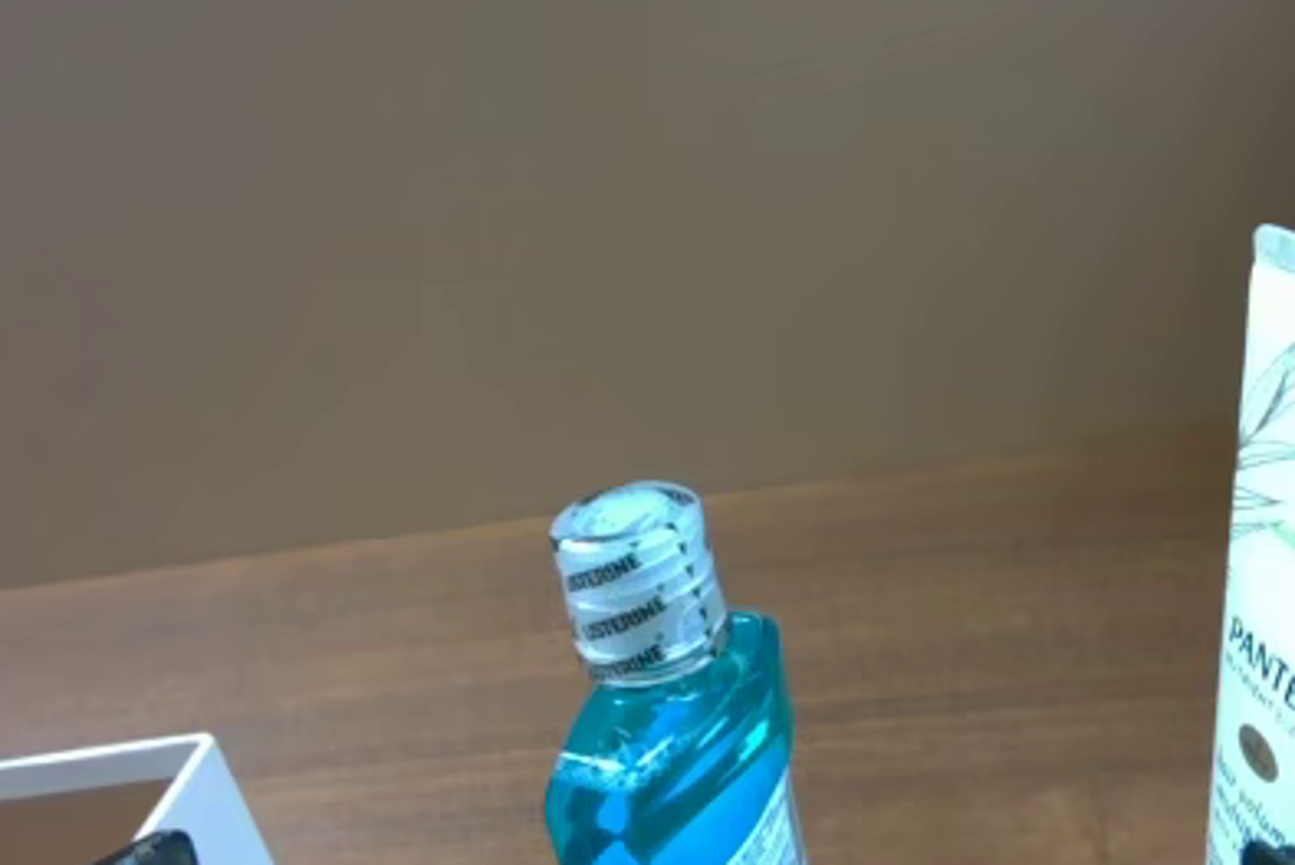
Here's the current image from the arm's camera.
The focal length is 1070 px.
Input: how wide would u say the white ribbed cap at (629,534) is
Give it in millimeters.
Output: about 29 mm
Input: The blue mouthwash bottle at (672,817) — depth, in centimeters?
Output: about 21.0 cm
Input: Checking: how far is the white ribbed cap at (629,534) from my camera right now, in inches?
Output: about 8.1 in
